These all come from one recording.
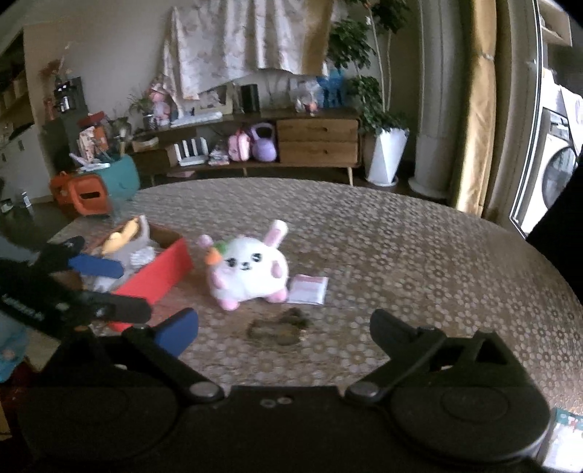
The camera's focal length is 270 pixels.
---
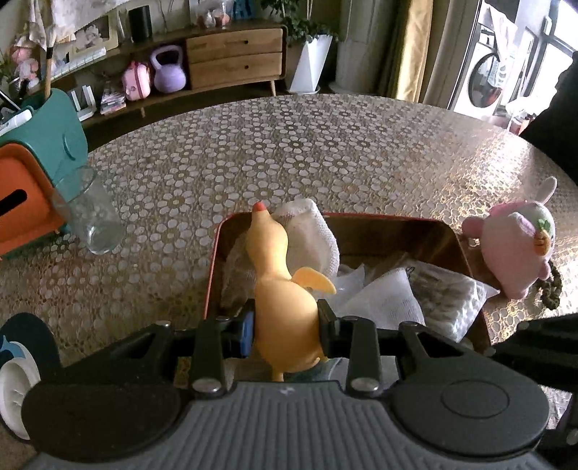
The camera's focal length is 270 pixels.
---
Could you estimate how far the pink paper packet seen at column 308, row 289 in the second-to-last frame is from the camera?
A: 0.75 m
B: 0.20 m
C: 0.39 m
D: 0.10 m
C
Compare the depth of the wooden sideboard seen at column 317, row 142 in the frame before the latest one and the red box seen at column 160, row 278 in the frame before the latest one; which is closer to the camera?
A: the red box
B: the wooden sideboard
A
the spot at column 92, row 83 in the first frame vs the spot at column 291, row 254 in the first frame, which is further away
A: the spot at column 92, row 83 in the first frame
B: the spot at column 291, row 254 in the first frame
A
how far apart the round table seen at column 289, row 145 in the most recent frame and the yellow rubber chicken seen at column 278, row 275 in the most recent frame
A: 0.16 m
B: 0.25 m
B
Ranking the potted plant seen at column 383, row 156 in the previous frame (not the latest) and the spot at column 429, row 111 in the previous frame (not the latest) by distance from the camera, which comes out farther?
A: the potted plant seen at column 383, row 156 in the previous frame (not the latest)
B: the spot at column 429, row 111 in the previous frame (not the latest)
A
